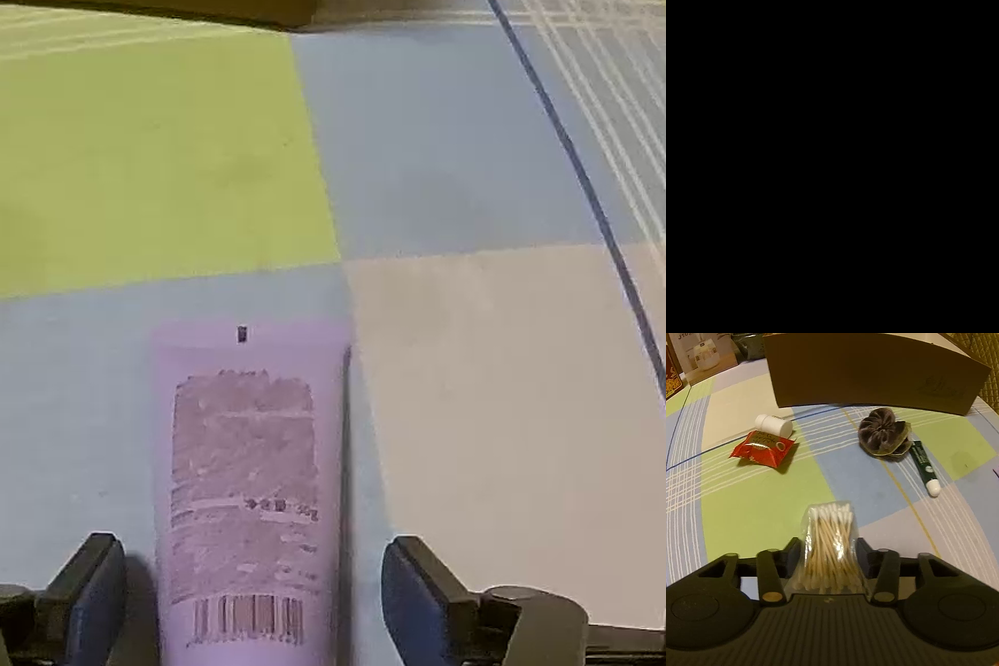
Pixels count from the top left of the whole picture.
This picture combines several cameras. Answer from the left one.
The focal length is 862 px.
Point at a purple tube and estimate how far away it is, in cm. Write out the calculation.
Position in the image: (250, 521)
Opposite edges: (156, 559), (340, 559)
Size in pixels = 340 - 156 = 184 px
Actual size ≈ 3.0 cm
Distance from the camera = focal length * actual size / size in pixels = 862 * 3.0 / 184 = 14.1 cm
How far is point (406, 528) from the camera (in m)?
0.176
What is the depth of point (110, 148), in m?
0.235
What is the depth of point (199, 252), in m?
0.215
